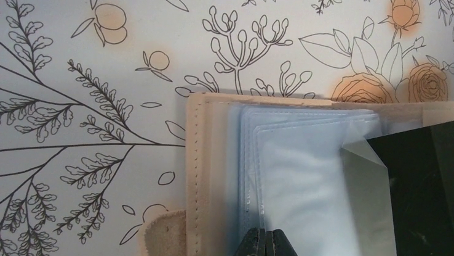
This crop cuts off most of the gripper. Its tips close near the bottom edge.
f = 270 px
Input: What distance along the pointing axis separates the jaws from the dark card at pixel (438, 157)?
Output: 15 mm or so.
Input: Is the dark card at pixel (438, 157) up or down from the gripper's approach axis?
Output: You'd move up.
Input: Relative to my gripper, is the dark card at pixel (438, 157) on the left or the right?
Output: right
